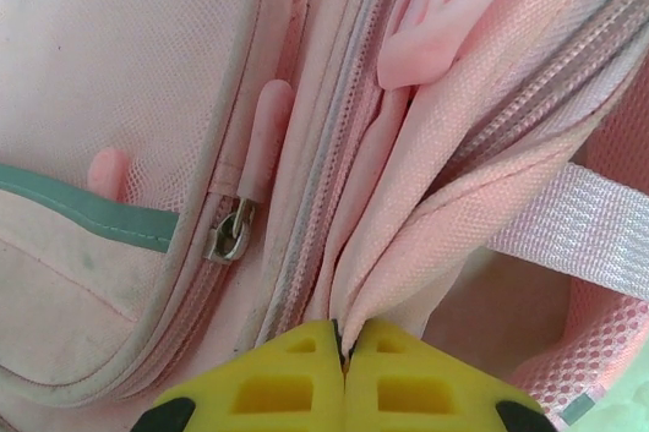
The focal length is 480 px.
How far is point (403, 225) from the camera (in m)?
0.088
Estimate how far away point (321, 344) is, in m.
0.080
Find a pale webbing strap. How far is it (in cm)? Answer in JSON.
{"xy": [589, 229], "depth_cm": 11.7}
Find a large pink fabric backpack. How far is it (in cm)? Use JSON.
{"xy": [497, 55], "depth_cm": 8.5}
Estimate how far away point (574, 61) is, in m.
0.090
